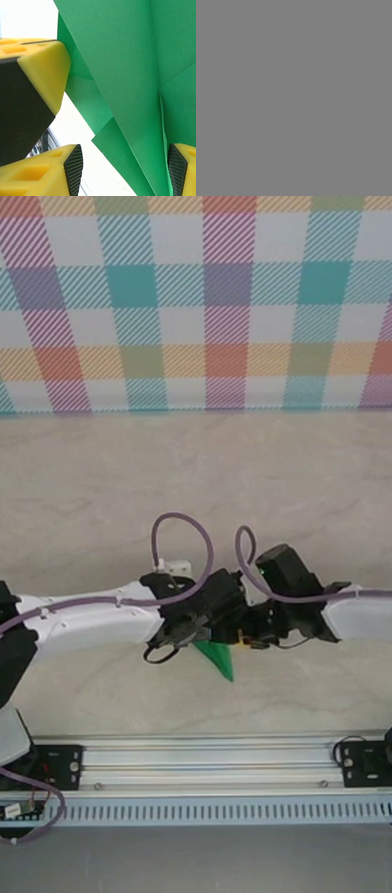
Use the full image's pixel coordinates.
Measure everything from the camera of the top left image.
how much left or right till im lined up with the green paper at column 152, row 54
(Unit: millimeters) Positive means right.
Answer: 16
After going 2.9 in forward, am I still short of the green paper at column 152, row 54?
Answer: nope
